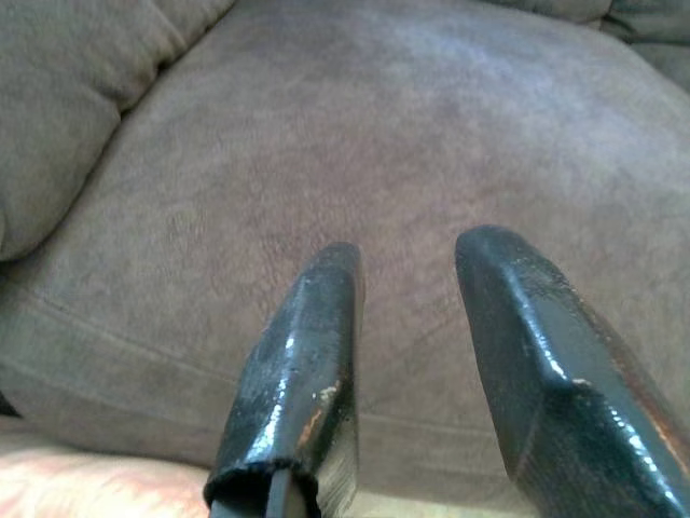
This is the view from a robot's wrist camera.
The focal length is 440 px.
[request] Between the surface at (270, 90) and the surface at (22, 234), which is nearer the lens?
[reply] the surface at (22, 234)
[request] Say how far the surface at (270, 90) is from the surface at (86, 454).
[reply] 27.6 centimeters
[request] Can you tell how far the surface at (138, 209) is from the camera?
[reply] 24.1 centimeters
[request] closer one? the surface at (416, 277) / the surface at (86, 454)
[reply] the surface at (416, 277)
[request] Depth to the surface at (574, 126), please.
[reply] 32.3 centimeters
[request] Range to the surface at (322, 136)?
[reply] 27.8 centimeters
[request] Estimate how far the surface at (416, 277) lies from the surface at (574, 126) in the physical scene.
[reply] 18.8 centimeters
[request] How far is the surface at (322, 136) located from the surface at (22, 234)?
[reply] 17.0 centimeters
